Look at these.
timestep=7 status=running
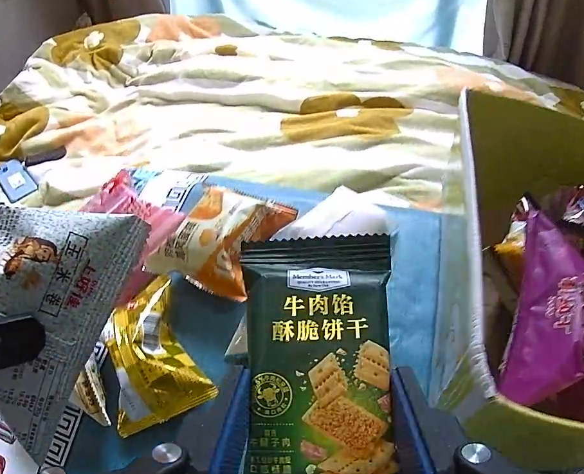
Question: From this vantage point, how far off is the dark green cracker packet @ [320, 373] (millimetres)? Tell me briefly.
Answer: Looks like 115 mm.

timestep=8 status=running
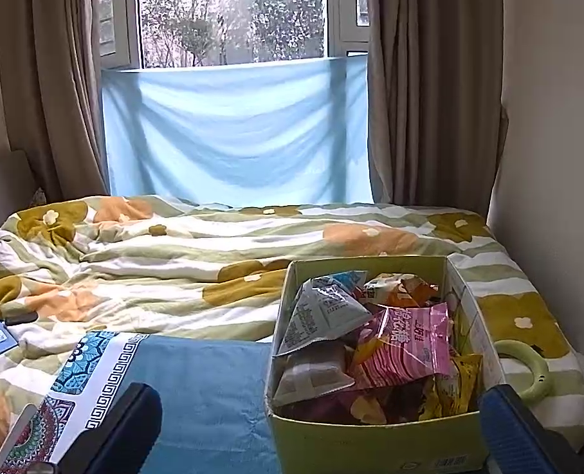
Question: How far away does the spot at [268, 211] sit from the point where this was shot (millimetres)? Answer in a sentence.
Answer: It's 1472 mm away.

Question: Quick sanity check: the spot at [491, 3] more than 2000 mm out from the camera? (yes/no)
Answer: No

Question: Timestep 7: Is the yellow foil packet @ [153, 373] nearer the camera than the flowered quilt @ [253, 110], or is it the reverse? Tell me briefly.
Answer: Should be the yellow foil packet.

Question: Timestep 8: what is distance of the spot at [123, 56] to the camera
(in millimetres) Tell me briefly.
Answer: Somewhere near 1549 mm.

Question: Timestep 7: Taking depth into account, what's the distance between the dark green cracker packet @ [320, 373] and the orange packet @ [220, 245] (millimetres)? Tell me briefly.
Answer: approx 202 mm

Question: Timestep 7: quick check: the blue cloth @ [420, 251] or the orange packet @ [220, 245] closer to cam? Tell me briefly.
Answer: The orange packet, by the look of it.

